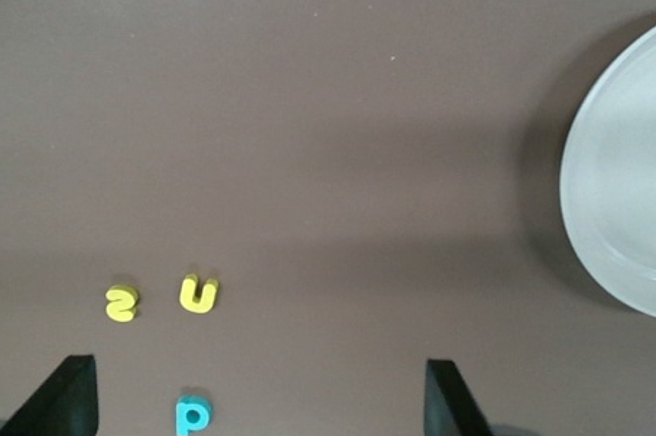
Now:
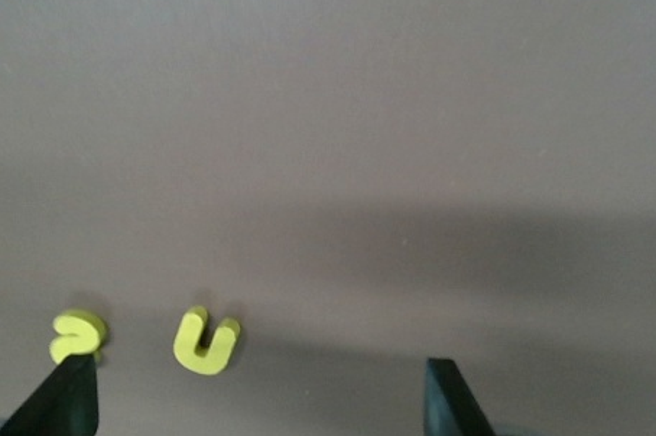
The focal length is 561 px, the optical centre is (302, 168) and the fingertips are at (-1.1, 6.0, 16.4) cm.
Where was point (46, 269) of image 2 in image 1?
[96, 262]
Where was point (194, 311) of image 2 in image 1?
[189, 277]
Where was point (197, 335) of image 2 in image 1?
[192, 290]
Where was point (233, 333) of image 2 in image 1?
[214, 286]
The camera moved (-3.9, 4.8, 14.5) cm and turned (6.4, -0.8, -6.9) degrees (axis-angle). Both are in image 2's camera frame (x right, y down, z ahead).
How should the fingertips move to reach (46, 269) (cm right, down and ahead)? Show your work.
Same point in image 1: (96, 262)
Lens distortion: small
Corrected for the turn = (96, 262) rotated by (-6.4, 0.8, 6.9) degrees = (86, 301)
Disparity in x = 86 − 46 = 40 px
Pixels from centre = 86 − 302 = -216 px
Depth = (focal length × move right − pixels from centre × move ahead) ÷ disparity = (561 × (-3.9) − (-216) × 14.5) ÷ 40 = (-2187.9 − (-3132)) ÷ 40 = 944.1 ÷ 40 = 23.6 cm
Right of the camera = (x − centre x) × depth ÷ focal length = (46 − 302) × 23.6 ÷ 561 = -10.8 cm
Down from the camera = (y − centre y) × depth ÷ focal length = (269 − 168) × 23.6 ÷ 561 = 4.2 cm
From the fingertips = (right, down, depth) − fingertips = (-10.8, 4.2, 23.6) − (-1.1, 6.0, 16.4) = (-9.7, -1.8, 7.2) cm
If I closed now, would that point be between the fingertips? no
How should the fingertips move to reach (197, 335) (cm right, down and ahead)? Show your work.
Same point in image 1: (192, 290)
Lens distortion: small
Corrected for the turn = (192, 290) rotated by (-6.4, 0.8, 6.9) degrees = (179, 343)
Disparity in x = 179 − 197 = -18 px
Pixels from centre = 179 − 302 = -123 px
Depth = (focal length × move right − pixels from centre × move ahead) ÷ disparity = (561 × (-3.9) − (-123) × 14.5) ÷ (-18) = (-2187.9 − (-1783.5)) ÷ (-18) = -404.4 ÷ (-18) = 22.5 cm
Right of the camera = (x − centre x) × depth ÷ focal length = (197 − 302) × 22.5 ÷ 561 = -4.2 cm
Down from the camera = (y − centre y) × depth ÷ focal length = (335 − 168) × 22.5 ÷ 561 = 6.7 cm
From the fingertips = (right, down, depth) − fingertips = (-4.2, 6.7, 22.5) − (-1.1, 6.0, 16.4) = (-3.1, 0.7, 6.1) cm
If I closed now, would that point be between the fingertips? no
